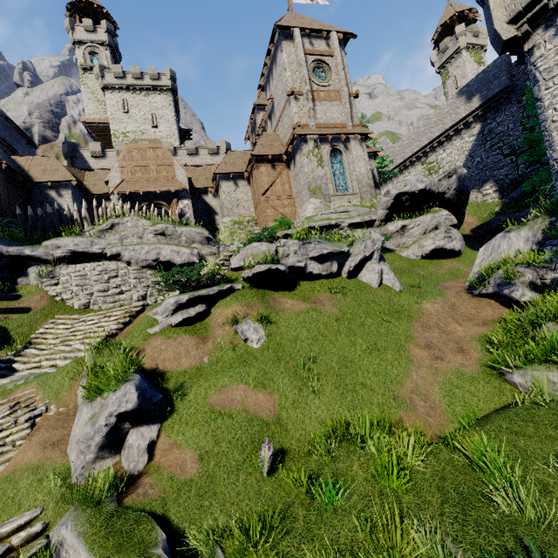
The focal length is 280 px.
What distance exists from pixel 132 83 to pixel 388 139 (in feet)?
214

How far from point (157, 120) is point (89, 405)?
163 feet

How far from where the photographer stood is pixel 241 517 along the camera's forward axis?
18.4 ft

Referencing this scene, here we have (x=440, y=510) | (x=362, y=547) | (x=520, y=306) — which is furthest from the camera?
(x=520, y=306)

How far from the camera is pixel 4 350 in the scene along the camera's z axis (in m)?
11.5

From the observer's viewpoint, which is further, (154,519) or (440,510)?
(154,519)

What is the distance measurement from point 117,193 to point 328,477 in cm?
2541

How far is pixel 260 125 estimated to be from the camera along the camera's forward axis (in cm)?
2952

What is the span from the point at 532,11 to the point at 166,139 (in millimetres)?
46203

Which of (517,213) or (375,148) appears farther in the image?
(375,148)

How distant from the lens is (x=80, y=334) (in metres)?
11.5

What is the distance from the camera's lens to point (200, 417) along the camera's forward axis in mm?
7449

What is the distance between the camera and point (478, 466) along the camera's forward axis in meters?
5.77

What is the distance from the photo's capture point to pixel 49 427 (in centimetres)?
714

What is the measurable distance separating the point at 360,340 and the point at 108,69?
5979cm

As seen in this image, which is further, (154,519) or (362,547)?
(154,519)

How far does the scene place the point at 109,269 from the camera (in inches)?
605

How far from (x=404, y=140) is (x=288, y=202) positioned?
18.5 m

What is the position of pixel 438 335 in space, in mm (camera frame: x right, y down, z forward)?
(5881, 2079, 10312)

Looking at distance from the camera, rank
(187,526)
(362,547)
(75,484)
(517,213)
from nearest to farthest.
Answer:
(362,547) < (187,526) < (75,484) < (517,213)

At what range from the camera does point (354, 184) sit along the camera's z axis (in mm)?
23047

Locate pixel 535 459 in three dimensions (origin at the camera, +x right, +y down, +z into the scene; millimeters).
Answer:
(5047, 3539, 5484)

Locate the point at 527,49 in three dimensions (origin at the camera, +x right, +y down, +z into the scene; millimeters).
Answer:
(8995, -8331, 10117)
